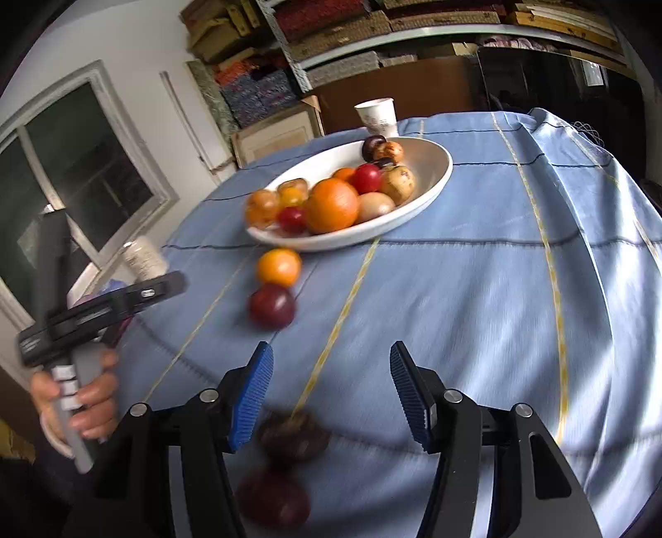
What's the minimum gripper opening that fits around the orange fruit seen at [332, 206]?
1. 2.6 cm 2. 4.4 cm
2. 4.4 cm

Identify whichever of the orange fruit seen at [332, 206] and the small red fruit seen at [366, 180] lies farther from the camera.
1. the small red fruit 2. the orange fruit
1. the small red fruit

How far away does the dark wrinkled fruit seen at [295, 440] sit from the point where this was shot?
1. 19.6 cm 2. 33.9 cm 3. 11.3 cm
3. 11.3 cm

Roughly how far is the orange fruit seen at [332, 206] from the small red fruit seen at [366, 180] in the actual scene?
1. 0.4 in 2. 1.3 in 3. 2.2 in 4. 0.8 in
3. 2.2 in

